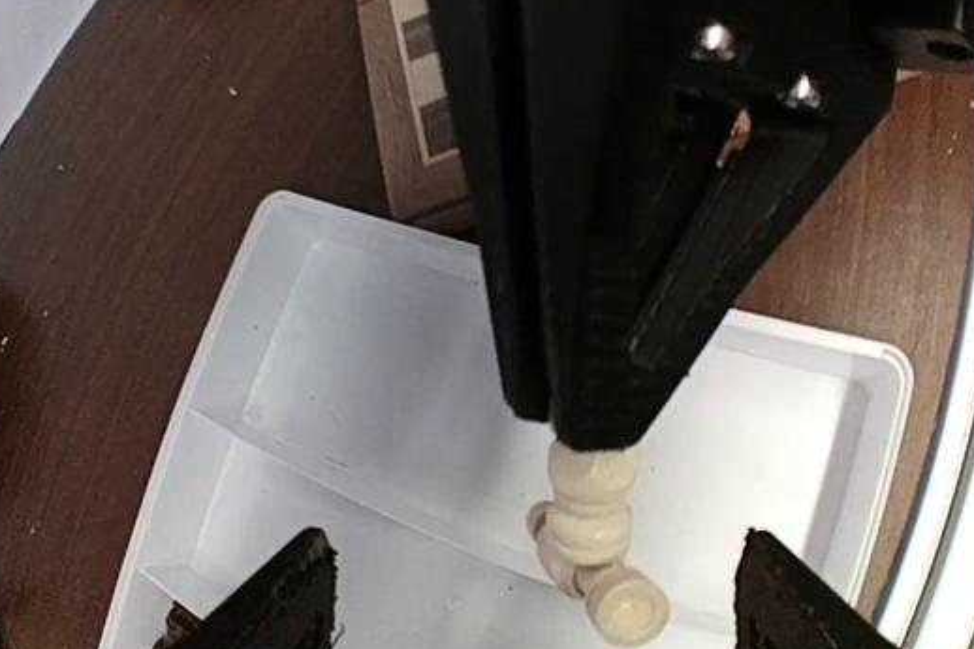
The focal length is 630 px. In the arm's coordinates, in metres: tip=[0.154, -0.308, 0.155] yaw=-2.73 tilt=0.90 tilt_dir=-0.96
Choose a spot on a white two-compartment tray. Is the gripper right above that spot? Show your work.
White two-compartment tray: pixel (339, 409)
Going straight down, the gripper lands at: (555, 564)
Offset right in the image ≈ -0.121 m
Offset up in the image ≈ 0.054 m
Image right, in the arm's axes = (cos(yaw), sin(yaw)) = (cos(-2.73), sin(-2.73)) = (-0.916, -0.400)
Image up, in the arm's axes = (-sin(yaw), cos(yaw)) = (0.400, -0.916)
Move = offset right × image right + offset up × image up = -0.121 × (-0.916, -0.400) + 0.054 × (0.400, -0.916) = (0.132, -0.001) m
New position = tip + move = (0.154, -0.308) + (0.132, -0.001) = (0.286, -0.309) m
Distance to move = √(0.132² + (-0.001)²) = 0.132 m
Lined up (within 0.02 m)? 0.132 ≥ 0.02, so no
